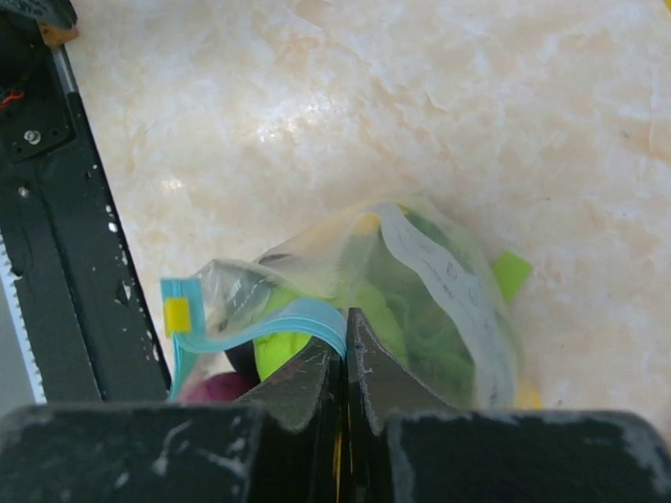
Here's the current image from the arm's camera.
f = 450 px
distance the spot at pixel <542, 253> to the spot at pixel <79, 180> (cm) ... 43
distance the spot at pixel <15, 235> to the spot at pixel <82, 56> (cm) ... 19
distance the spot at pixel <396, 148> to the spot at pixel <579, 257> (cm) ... 17
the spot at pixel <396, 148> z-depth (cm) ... 39
